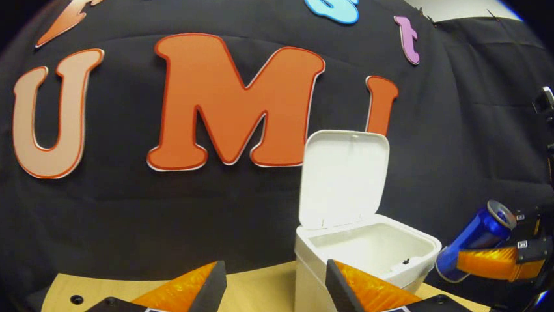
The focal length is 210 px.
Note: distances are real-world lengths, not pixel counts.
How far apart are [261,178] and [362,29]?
0.617 metres

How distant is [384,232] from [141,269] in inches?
22.62

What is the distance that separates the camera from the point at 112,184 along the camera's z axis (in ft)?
1.014

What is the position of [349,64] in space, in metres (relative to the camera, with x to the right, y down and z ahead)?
(0.201, -0.296, 0.513)

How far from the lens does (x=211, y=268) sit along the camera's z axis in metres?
0.121

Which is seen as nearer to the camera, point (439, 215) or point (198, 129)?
point (198, 129)

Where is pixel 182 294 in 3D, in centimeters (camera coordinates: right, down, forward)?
(-5.3, 8.6, 8.3)

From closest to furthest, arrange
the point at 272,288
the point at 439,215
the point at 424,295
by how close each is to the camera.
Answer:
the point at 424,295 → the point at 272,288 → the point at 439,215

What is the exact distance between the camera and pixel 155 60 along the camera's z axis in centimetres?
30.3

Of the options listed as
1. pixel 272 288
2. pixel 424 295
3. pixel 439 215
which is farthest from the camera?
pixel 439 215

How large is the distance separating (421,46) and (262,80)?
0.836m

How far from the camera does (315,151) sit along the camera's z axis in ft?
1.154

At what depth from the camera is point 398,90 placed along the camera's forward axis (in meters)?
0.629

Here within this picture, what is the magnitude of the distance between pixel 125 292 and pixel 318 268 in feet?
1.721

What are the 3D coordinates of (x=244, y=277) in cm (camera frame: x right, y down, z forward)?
(-9.4, 38.9, 49.5)

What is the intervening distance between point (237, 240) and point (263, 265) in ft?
0.498

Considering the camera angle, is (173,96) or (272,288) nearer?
(173,96)

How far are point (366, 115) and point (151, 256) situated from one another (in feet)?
2.392

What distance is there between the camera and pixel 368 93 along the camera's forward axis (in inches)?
22.30

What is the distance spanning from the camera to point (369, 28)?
0.530 m

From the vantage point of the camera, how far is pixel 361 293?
0.276ft

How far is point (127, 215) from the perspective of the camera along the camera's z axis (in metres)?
0.333

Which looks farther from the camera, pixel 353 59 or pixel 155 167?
pixel 353 59
